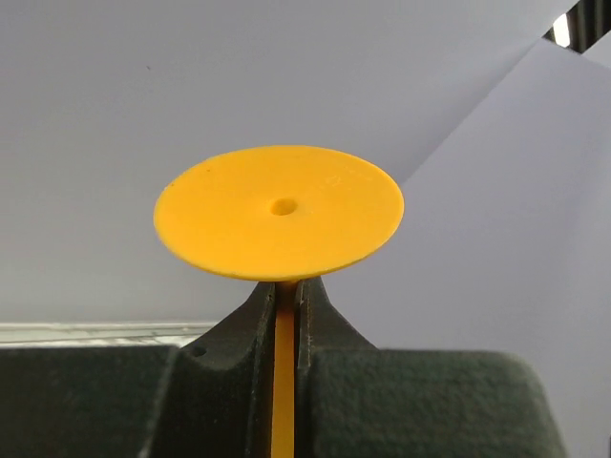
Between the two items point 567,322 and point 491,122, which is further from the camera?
point 491,122

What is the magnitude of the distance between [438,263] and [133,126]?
2.112 feet

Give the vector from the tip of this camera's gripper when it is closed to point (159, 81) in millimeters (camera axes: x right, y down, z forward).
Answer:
(-178, -207, 311)

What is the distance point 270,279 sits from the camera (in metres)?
0.088

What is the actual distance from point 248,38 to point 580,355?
0.727 metres

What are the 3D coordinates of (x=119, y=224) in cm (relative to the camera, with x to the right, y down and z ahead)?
(-29.9, -1.5, 58.7)

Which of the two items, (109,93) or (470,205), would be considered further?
(470,205)

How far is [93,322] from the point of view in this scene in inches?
28.24

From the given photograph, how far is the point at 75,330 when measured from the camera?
681 mm

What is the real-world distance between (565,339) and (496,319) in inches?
4.51

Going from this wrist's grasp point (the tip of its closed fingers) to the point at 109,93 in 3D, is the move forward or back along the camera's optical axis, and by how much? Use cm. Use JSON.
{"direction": "forward", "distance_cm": 29.2}

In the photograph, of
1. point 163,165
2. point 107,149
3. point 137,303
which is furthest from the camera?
point 137,303

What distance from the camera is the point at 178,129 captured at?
51.9 cm

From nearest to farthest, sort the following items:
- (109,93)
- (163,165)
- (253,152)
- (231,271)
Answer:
(231,271), (253,152), (109,93), (163,165)

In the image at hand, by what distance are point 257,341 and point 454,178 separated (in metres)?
0.821

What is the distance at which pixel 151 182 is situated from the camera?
22.03 inches

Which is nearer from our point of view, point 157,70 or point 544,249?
point 157,70

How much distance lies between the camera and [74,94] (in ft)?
1.390

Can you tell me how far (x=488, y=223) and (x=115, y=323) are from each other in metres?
0.780

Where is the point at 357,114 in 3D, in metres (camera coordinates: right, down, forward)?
(0.087, -0.215, 0.668)

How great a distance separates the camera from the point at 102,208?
55.0 cm

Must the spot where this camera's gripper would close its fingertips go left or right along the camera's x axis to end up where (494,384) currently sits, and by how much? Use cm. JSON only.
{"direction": "right", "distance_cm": 2.3}

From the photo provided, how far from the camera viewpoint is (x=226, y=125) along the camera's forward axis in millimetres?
553

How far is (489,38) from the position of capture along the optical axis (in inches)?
27.21

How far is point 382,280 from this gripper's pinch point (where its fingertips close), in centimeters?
77.6

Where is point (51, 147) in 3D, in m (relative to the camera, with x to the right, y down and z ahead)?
(-0.316, -0.106, 0.453)

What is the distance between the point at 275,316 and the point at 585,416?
757 millimetres
